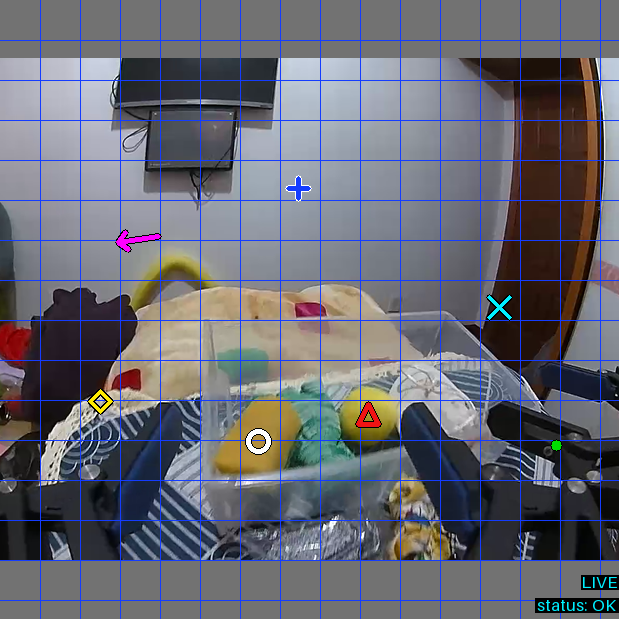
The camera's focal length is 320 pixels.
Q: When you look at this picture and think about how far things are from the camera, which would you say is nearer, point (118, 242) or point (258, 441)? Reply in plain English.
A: Pretty sure it's point (258, 441).
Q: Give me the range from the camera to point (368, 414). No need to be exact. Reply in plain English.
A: 24 centimetres from the camera.
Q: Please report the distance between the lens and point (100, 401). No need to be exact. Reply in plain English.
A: The depth is 27 centimetres.
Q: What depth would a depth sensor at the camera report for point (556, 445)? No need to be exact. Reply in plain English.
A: It's 9 centimetres away.
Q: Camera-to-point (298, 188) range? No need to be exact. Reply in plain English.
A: Point (298, 188) sits about 153 centimetres away.
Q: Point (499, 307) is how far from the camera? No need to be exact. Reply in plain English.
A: Close to 209 centimetres.
